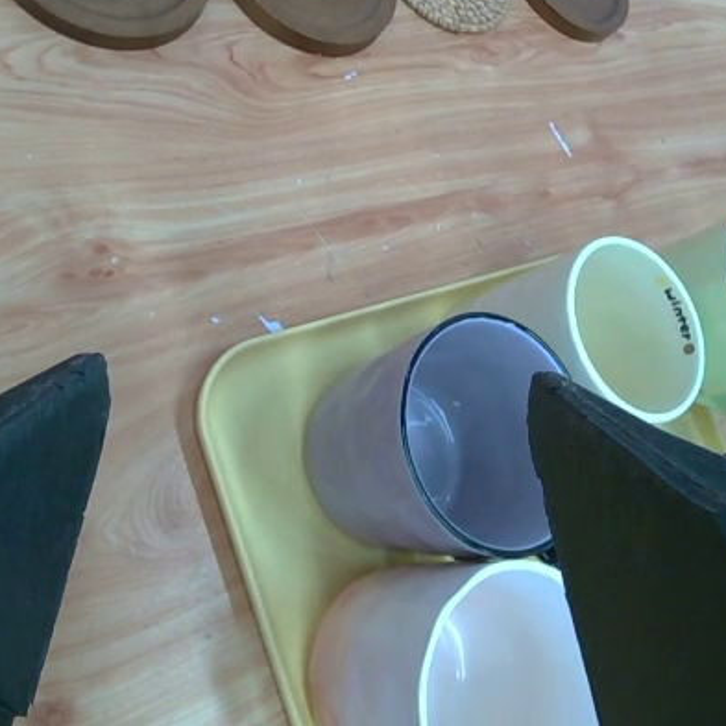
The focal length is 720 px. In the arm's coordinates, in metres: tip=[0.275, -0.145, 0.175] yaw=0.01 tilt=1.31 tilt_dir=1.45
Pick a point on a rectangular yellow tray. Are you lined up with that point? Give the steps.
Rectangular yellow tray: at (228, 431)
Spot straight below the gripper: (139, 480)
Offset right in the image ≈ 0.033 m
Offset up in the image ≈ 0.023 m
Image right, in the arm's axes = (cos(yaw), sin(yaw)) = (cos(0.01), sin(0.01)) = (1.000, 0.010)
Image up, in the arm's axes = (-sin(yaw), cos(yaw)) = (-0.010, 1.000)
Move = offset right * image right + offset up * image up = 0.033 * (1.000, 0.010) + 0.023 * (-0.010, 1.000) = (0.033, 0.023) m
New position = tip + move = (0.275, -0.145) + (0.033, 0.023) = (0.308, -0.122) m
Length of the move = sqrt(0.033^2 + 0.023^2) = 0.040 m
Lined up (within 0.02 m)? 0.040 >= 0.02, so no
